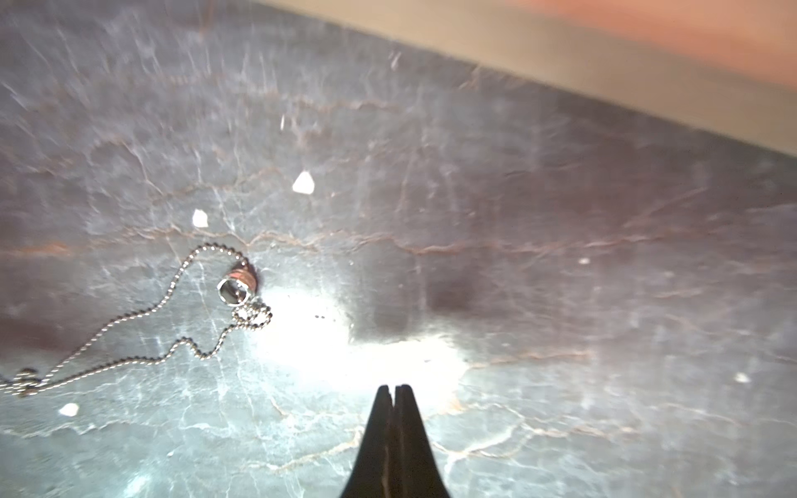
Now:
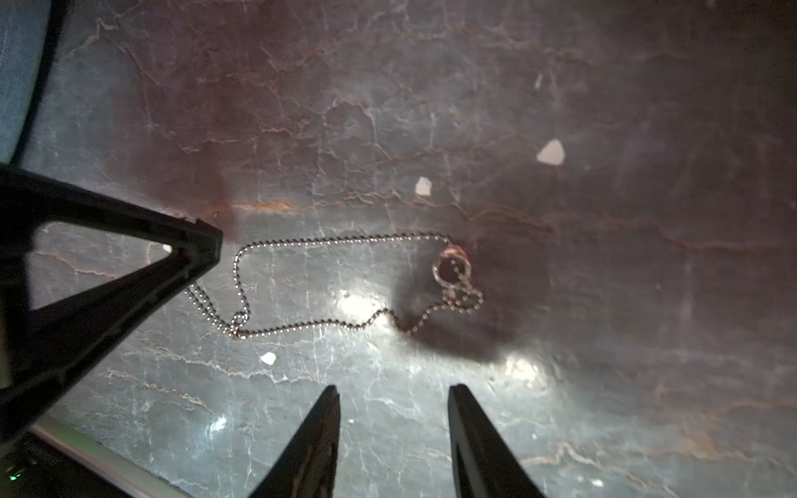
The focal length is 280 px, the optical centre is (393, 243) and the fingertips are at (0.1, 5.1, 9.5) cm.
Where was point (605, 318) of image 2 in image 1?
[369, 316]
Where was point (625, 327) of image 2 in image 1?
[385, 322]
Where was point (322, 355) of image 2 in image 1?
[128, 394]
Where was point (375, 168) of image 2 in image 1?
[150, 204]
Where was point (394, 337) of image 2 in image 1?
[198, 363]
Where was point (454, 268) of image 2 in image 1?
[240, 291]
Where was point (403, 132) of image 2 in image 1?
[171, 169]
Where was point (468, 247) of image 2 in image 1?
[250, 271]
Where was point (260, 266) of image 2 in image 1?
[43, 313]
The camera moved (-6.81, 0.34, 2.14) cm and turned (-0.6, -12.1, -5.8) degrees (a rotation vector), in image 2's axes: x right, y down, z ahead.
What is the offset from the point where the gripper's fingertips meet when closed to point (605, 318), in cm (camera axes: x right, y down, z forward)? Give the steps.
Match in image 1: (369, 316)
Lens distortion: small
Corrected for the turn = (369, 316) rotated by (0.6, 12.1, 5.8) degrees = (421, 313)
Disparity in x = 421 - 605 = -184 px
Pixels from centre = 421 - 393 = 28 px
Depth = (focal length * move right - pixels from centre * move ahead) / disparity = (280 * (-6.81) - 28 * 2.14) / (-184) = (-1906.8 - 59.92) / (-184) = -1966.72 / (-184) = 10.7 cm
Right of the camera ≈ 8.1 cm
Down from the camera ≈ 2.7 cm
Offset = (right, down, depth) - fingertips = (8.1, 2.7, 10.7) - (0.1, 5.1, 9.5) = (8.0, -2.4, 1.2) cm
Would closing now pinch that exact spot? no
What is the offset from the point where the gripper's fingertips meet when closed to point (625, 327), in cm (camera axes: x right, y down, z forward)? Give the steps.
Match in image 1: (385, 322)
Lens distortion: small
Corrected for the turn = (385, 322) rotated by (0.6, 12.1, 5.8) degrees = (437, 322)
Disparity in x = 437 - 625 = -188 px
Pixels from centre = 437 - 393 = 44 px
Depth = (focal length * move right - pixels from centre * move ahead) / disparity = (280 * (-6.81) - 44 * 2.14) / (-188) = (-1906.8 - 94.16) / (-188) = -2000.96 / (-188) = 10.6 cm
Right of the camera ≈ 8.8 cm
Down from the camera ≈ 3.0 cm
Offset = (right, down, depth) - fingertips = (8.8, 3.0, 10.6) - (0.1, 5.1, 9.5) = (8.7, -2.1, 1.1) cm
Would closing now pinch that exact spot? no
